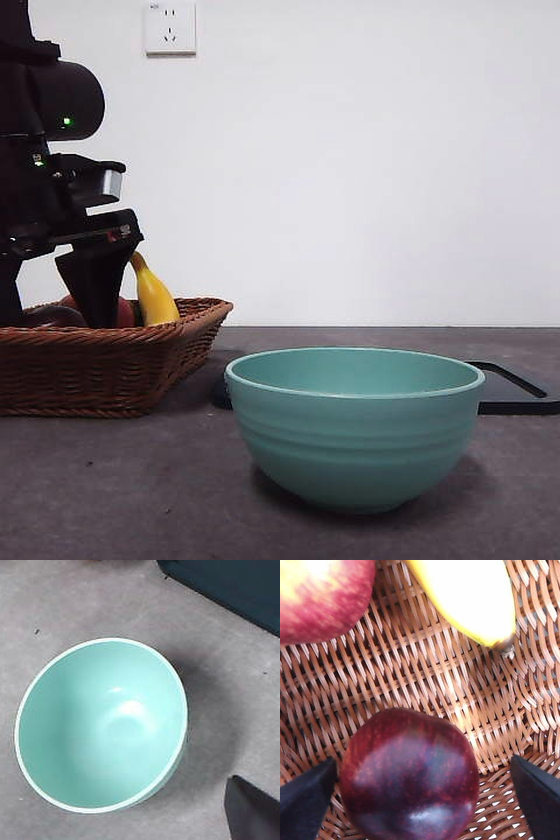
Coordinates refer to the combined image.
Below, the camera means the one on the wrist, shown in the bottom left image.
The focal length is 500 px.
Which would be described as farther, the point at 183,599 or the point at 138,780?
the point at 183,599

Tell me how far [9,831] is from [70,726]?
0.308 ft

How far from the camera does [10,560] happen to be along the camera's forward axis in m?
0.478

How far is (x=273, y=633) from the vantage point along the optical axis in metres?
0.372

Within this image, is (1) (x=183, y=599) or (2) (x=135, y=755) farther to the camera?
(1) (x=183, y=599)

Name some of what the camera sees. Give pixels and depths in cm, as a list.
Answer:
- bowl (101, 726): 37.0 cm

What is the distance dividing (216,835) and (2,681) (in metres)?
0.217

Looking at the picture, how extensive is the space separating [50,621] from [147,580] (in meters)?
0.092

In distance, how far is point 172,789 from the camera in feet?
1.157

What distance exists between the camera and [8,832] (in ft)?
1.227

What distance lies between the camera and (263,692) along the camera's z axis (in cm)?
35.8

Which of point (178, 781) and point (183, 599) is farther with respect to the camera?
point (183, 599)

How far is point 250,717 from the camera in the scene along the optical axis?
35.5cm

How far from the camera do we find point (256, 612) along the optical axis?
14.82 inches

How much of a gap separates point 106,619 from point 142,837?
0.588ft

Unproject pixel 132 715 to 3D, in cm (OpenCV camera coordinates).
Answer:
(-0.5, 1.1, 36.7)

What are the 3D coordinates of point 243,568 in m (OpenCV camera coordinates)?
(0.080, -0.102, 0.395)

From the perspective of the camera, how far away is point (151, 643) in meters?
0.399
